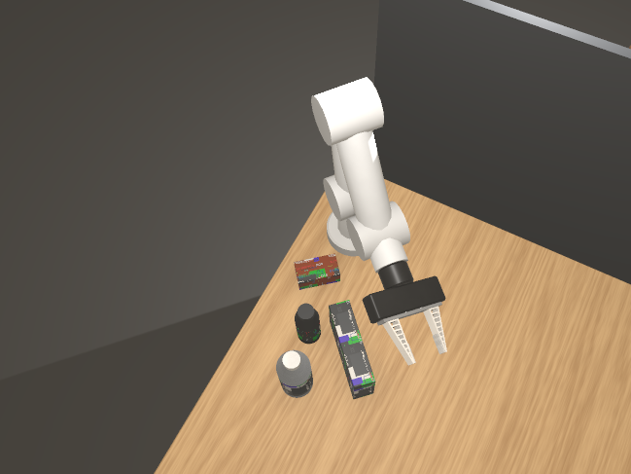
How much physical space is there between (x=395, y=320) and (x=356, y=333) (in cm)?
7.7

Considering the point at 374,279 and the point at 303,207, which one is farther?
the point at 303,207

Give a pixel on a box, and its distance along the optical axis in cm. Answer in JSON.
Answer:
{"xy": [317, 272], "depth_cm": 127.1}

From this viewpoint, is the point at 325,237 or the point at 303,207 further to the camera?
the point at 303,207

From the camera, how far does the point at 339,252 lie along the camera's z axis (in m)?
1.326

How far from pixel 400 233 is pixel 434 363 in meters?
0.262

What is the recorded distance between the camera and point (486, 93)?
1288 millimetres

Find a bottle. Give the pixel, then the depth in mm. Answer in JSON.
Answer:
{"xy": [307, 323], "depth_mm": 1162}

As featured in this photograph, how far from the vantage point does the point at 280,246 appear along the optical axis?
2376mm

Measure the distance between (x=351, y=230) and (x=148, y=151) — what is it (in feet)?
5.263

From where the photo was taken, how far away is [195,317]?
2.268 meters

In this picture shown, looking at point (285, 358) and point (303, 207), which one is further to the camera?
point (303, 207)

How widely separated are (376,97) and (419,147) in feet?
1.874

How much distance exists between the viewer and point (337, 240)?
1304 mm

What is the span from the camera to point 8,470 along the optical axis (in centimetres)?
206.7

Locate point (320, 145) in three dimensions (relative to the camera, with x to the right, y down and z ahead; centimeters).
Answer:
(2.0, -36.0, 256.5)

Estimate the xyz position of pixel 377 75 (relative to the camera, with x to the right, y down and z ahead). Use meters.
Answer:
(0.135, -0.349, 1.407)

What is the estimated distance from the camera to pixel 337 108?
0.993m

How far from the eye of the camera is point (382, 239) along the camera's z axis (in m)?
1.156
